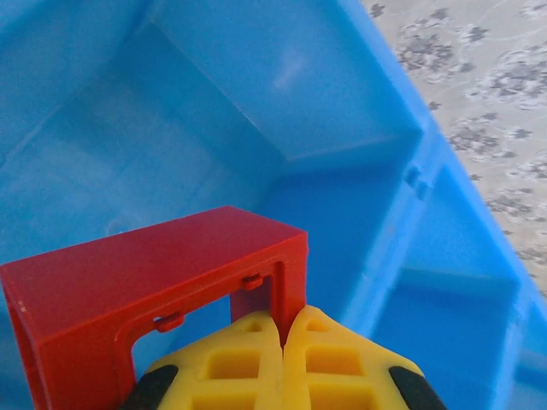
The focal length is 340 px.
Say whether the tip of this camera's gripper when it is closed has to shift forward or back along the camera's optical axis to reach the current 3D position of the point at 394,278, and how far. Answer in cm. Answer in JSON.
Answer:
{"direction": "forward", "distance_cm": 5.7}

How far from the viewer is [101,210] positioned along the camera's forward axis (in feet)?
0.586

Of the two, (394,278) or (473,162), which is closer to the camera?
(394,278)

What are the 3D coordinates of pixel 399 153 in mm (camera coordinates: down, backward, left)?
(-26, -166, -60)

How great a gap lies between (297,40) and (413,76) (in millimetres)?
230

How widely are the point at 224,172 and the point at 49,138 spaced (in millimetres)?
97

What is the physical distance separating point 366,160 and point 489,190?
0.310 meters

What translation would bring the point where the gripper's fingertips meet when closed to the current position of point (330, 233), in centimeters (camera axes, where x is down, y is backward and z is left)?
(-2.1, -7.3, -2.5)

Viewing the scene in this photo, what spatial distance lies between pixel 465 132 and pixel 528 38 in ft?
0.368

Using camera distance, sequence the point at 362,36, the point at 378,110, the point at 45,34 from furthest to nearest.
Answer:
the point at 378,110 > the point at 362,36 > the point at 45,34

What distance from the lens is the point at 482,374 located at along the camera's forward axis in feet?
0.715

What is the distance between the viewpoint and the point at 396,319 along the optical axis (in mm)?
283

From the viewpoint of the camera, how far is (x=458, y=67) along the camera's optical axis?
0.303 metres

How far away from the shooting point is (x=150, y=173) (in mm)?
194

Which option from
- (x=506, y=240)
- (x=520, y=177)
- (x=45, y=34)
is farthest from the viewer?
(x=520, y=177)

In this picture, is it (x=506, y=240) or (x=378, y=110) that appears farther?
(x=506, y=240)

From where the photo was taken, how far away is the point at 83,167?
0.570 ft

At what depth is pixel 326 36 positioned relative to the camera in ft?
0.465

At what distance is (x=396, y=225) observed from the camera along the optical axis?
0.494ft

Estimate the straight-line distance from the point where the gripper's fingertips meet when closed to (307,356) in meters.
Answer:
0.027

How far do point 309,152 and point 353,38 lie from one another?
93 mm

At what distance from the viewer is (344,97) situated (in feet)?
0.545

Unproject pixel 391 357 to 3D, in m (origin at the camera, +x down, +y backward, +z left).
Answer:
(0.030, -0.065, -0.022)

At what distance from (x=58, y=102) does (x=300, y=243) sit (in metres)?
0.148

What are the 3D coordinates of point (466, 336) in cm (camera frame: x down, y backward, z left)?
(9.4, -23.8, -13.5)

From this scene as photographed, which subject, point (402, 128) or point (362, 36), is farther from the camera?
point (402, 128)

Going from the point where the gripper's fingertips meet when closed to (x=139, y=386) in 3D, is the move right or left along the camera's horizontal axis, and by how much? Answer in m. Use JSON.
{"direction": "left", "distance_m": 0.025}
